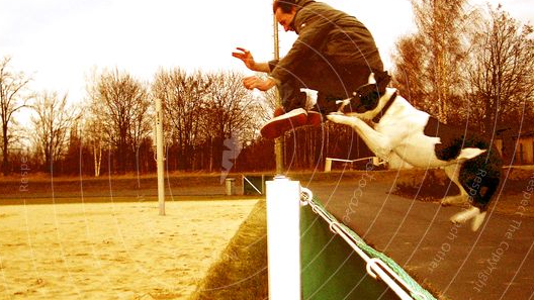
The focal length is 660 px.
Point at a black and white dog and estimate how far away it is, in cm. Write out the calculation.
Location: (424, 144)
Opposite edges: (349, 98), (493, 191)
Size in the image = √((493 − 349)² + (191 − 98)²) = 171 px
Physical size ≈ 73.3 cm
Distance = focal length × physical size ÷ size in the image = 660 × 73.3 ÷ 171 = 282.9 cm
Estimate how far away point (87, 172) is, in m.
3.592
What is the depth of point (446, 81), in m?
2.989
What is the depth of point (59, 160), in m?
3.646
